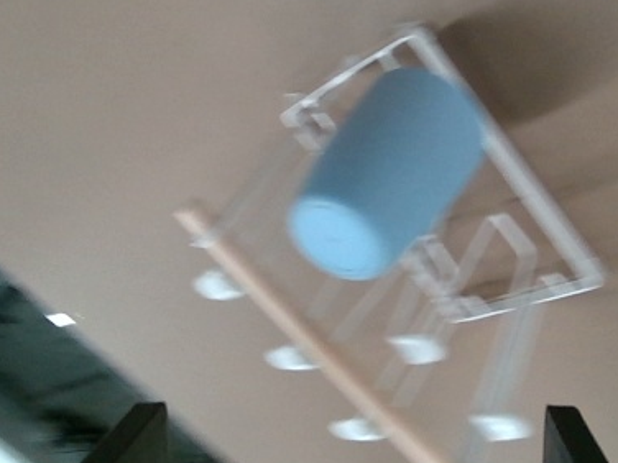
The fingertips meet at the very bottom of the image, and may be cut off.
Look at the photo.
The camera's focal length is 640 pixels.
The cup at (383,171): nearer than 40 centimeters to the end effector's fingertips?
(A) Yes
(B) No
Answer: A
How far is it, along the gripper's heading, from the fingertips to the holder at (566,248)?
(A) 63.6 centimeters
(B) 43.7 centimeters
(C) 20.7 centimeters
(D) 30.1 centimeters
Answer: D
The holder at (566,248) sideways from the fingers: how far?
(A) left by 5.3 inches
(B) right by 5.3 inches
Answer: B
